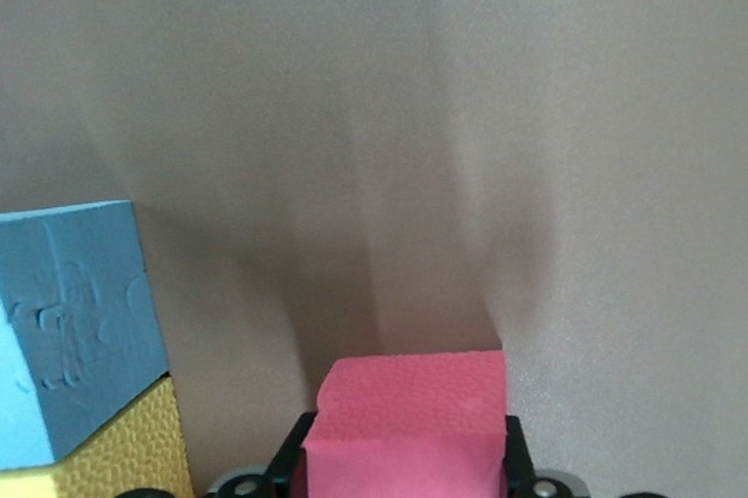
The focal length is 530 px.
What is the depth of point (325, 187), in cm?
17.3
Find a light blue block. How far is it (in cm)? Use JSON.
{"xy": [83, 350], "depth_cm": 14.7}
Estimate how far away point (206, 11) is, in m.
0.162
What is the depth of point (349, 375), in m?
0.165
